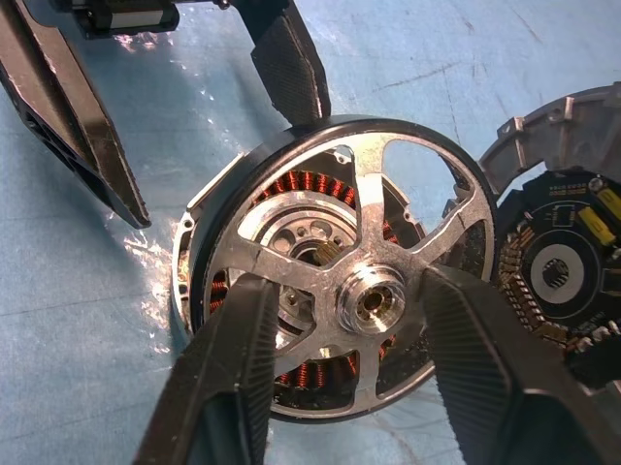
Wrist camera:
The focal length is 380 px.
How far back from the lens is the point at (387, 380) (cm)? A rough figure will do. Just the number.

12

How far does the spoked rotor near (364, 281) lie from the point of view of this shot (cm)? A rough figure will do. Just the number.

9

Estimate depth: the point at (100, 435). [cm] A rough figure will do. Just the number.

13

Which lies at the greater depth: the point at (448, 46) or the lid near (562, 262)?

point at (448, 46)

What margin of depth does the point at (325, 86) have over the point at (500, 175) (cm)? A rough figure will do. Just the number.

4

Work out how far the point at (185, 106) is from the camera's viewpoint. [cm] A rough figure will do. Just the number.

17

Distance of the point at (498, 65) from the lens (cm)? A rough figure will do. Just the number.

27

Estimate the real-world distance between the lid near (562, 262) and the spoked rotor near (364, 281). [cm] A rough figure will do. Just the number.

6

